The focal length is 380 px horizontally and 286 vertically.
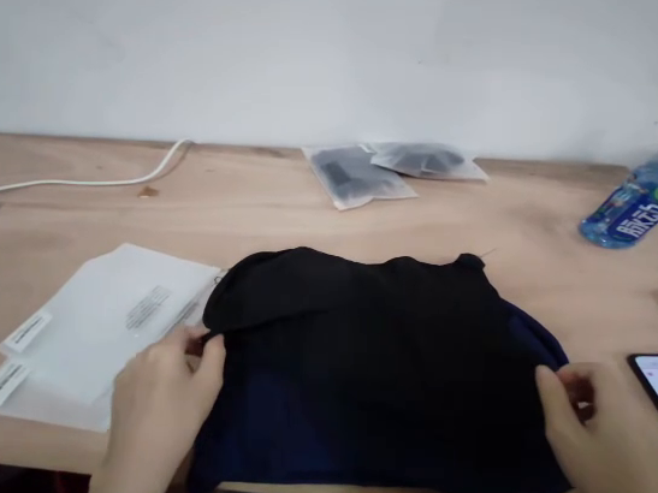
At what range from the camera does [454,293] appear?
43.7 centimetres

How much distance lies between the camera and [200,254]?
1.601 ft

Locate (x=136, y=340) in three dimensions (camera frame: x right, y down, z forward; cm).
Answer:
(-19.4, 12.1, 41.4)

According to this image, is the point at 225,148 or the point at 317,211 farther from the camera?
the point at 225,148

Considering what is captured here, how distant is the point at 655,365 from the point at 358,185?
0.412 metres

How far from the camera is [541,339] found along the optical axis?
401 mm

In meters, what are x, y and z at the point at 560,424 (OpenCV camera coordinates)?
(0.155, 0.154, 0.288)

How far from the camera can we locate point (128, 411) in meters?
0.291

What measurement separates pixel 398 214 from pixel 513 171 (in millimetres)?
259

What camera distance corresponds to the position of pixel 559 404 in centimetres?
30.2

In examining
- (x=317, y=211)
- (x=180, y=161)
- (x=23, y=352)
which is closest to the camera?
(x=23, y=352)

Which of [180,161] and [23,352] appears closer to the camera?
[23,352]

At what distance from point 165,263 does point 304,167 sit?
0.297 meters

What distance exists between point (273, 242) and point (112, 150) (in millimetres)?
412

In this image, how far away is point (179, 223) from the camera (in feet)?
1.734

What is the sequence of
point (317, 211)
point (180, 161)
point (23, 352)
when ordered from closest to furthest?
1. point (23, 352)
2. point (317, 211)
3. point (180, 161)

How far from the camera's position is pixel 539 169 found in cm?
64.8

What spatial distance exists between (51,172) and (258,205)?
35.4 centimetres

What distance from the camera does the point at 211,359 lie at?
33.9 centimetres

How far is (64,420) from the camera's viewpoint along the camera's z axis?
0.379m

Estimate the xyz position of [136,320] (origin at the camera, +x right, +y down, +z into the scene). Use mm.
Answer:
(-199, 98, 420)

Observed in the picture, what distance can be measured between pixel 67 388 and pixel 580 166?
2.700 feet

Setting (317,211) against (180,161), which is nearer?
(317,211)
